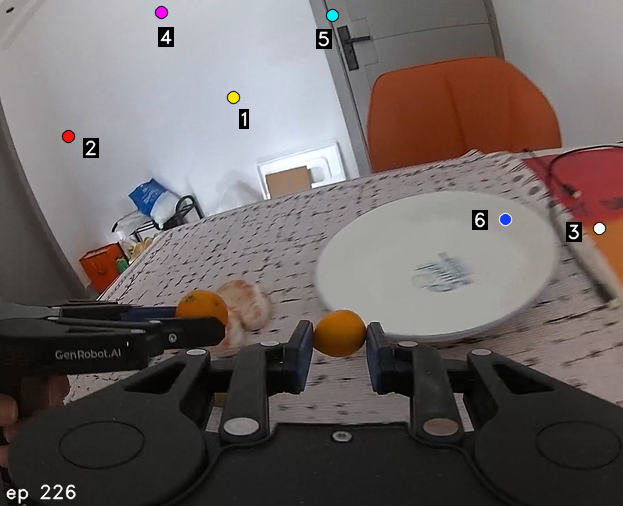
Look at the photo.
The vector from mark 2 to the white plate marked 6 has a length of 2.6 metres.
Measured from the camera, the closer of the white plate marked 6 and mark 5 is the white plate marked 6.
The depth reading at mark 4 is 1.4 metres.
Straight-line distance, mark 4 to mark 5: 1.0 metres.
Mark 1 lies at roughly 1.7 metres from the camera.
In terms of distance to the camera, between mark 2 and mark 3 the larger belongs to mark 2.
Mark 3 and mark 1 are 1.8 metres apart.
